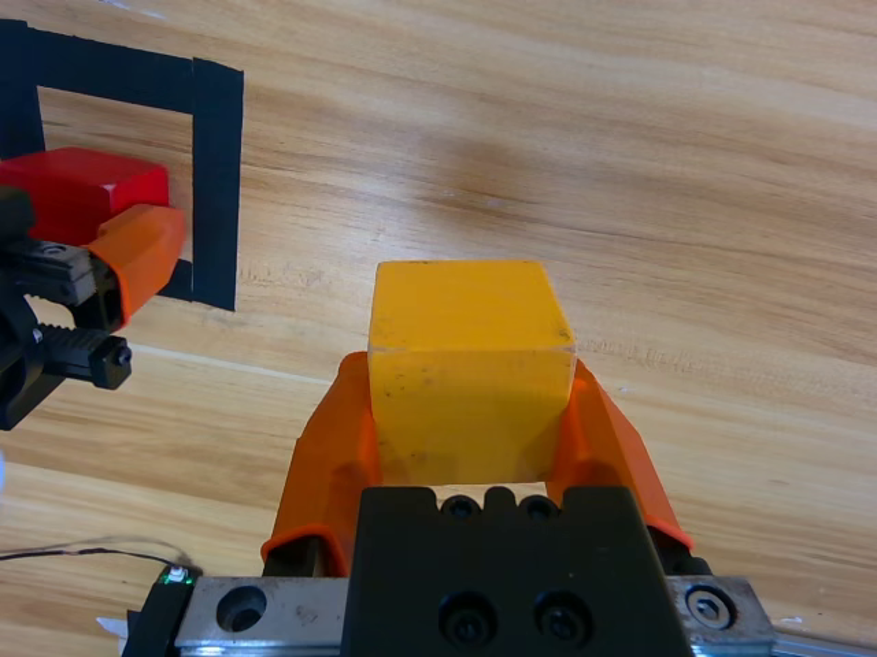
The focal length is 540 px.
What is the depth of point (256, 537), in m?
0.311
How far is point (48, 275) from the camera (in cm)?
14.8
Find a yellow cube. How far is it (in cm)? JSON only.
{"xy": [470, 348], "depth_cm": 10.9}
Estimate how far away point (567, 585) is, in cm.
6.7
